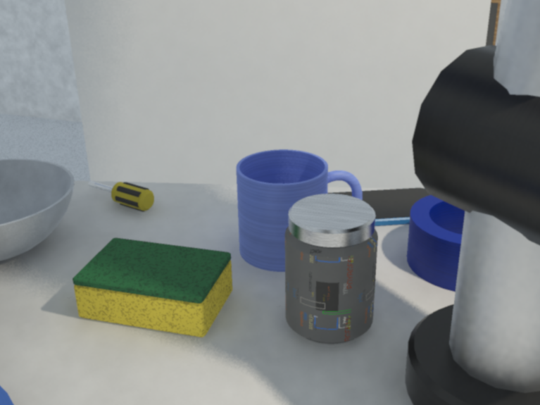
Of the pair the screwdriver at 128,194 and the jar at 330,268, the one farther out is the screwdriver.
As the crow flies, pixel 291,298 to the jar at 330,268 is 5.2 cm.
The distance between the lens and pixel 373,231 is 50.7 cm.
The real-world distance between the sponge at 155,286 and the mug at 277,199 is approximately 13.3 cm.
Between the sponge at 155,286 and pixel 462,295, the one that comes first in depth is pixel 462,295.
